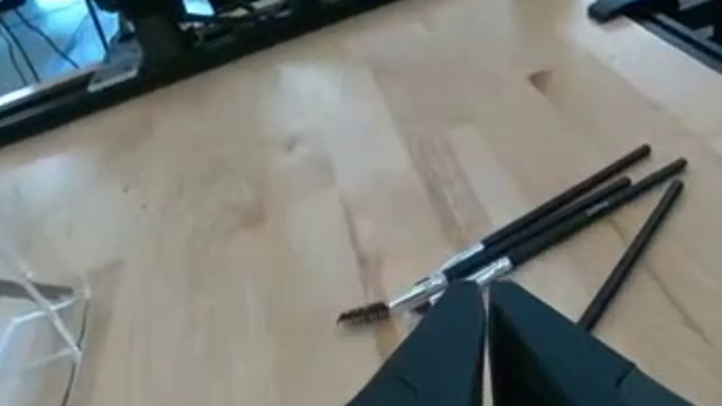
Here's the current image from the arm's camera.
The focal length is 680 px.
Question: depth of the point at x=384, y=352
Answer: 30.2 cm

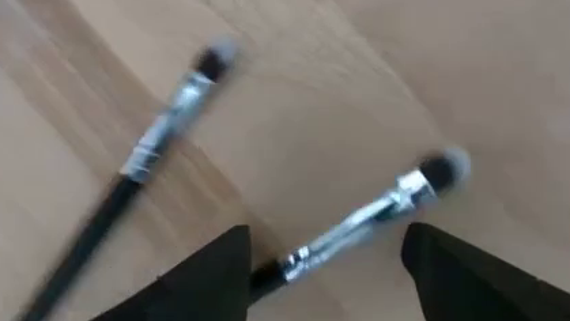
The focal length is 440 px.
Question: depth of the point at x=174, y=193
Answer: 10.1 cm

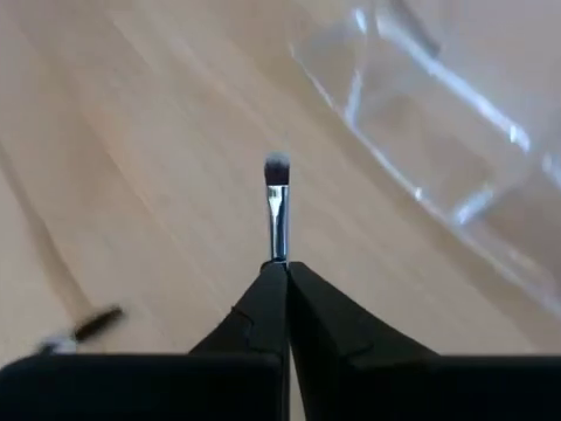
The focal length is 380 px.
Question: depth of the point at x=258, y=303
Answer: 7.6 cm

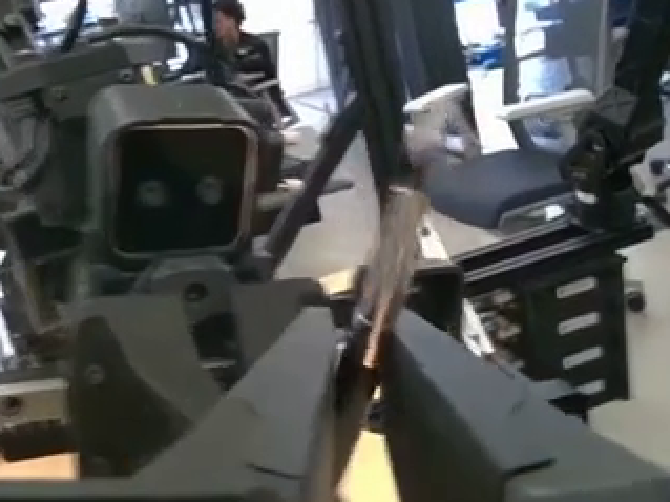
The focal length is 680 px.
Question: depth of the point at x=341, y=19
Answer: 62.7 cm

